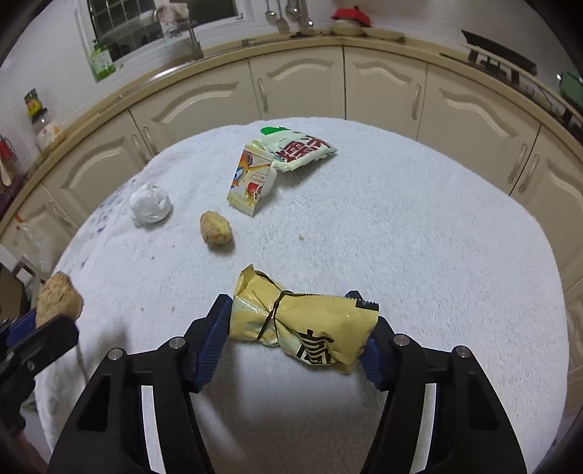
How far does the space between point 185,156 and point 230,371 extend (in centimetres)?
25.1

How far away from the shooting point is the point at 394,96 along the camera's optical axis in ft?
2.114

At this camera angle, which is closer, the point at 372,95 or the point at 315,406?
the point at 315,406

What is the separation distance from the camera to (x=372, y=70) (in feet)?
2.120

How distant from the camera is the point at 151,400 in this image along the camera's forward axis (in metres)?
0.094

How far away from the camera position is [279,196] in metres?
0.183

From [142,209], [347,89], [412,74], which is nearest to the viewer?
[142,209]

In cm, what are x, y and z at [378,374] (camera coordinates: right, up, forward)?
(3.4, -5.0, 6.7)

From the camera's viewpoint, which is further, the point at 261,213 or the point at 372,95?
the point at 372,95

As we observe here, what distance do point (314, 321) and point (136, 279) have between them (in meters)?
0.149

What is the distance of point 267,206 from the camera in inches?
7.02

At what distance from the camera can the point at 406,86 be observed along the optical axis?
568mm

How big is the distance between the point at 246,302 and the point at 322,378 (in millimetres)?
57

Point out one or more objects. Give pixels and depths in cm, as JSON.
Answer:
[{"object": "smaller brown ball", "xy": [216, 232], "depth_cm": 14.9}, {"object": "flattened drink carton", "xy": [251, 179], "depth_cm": 16.8}, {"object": "white crumpled tissue", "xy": [150, 204], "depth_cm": 17.1}, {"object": "green-and-white wrapper", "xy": [302, 148], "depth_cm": 19.4}, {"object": "yellow snack wrapper", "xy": [302, 325], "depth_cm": 9.2}]

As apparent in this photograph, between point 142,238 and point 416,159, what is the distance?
28.2 cm

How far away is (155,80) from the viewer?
19.65 inches

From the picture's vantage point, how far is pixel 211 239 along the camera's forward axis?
5.94 inches

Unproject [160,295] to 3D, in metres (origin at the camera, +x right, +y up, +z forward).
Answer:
(-0.090, -0.040, 0.141)
